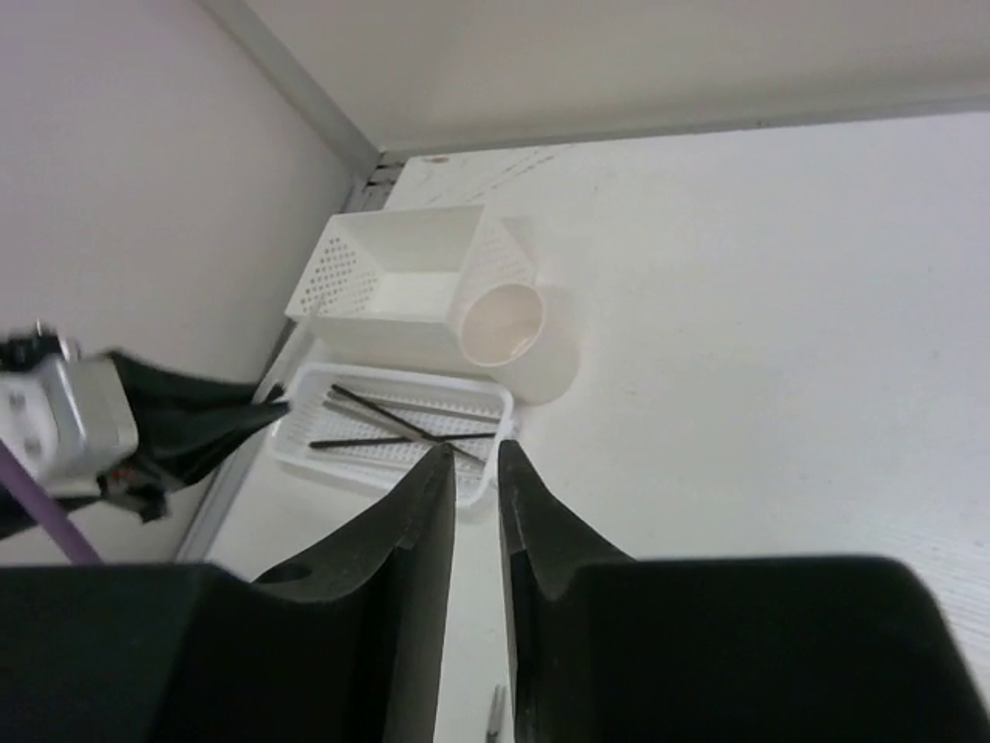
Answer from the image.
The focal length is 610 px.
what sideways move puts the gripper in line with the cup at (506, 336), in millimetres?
14 millimetres to the right
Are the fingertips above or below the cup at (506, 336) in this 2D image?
below
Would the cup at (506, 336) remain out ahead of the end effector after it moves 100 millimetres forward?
yes
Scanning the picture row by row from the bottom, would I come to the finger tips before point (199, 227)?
yes
